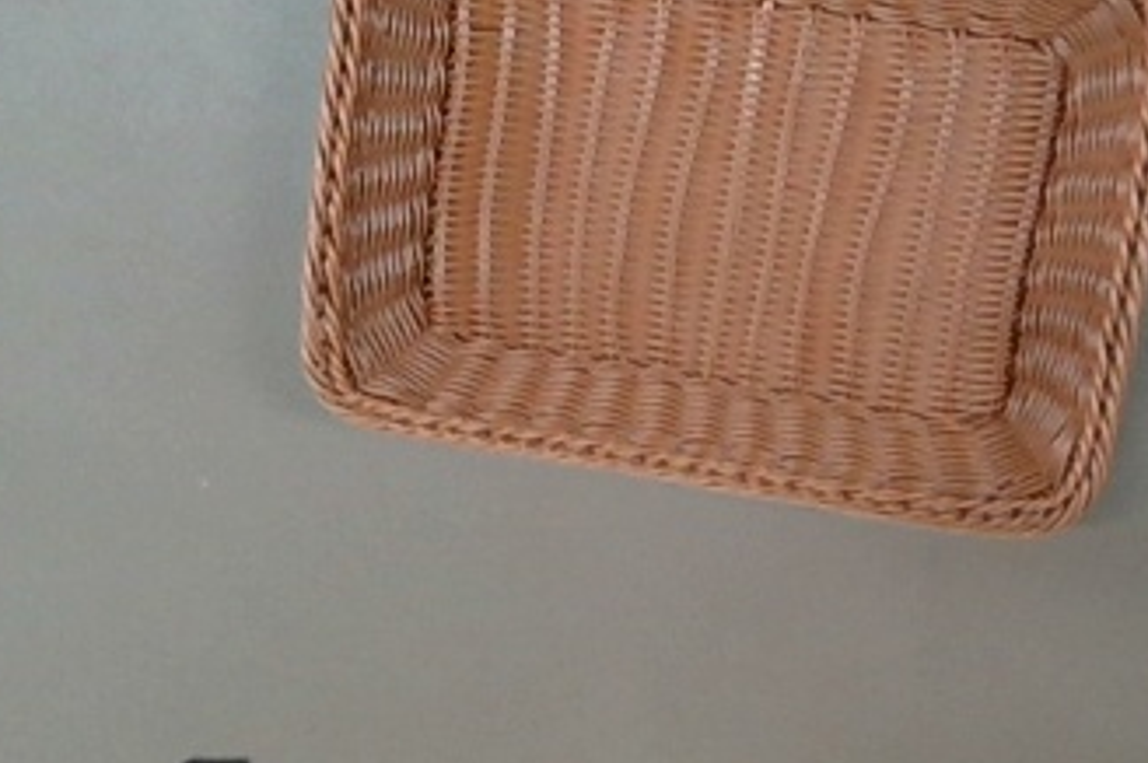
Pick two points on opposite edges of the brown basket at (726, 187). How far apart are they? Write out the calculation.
True size ≈ 34.3 cm
Edges: (325, 118), (1146, 256)
Apparent size = √((1146 - 325)² + (256 - 118)²) = 833 px
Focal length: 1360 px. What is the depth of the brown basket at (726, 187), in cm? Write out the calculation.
Distance from the camera = focal length × true size / apparent size = 1360 × 34.3 / 833 = 56.0 cm
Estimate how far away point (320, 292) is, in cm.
57.3
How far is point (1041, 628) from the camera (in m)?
0.644
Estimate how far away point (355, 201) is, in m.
0.576
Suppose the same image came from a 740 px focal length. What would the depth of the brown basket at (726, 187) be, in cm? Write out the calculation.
Distance from the camera = focal length × true size / apparent size = 740 × 34.3 / 833 = 30.5 cm
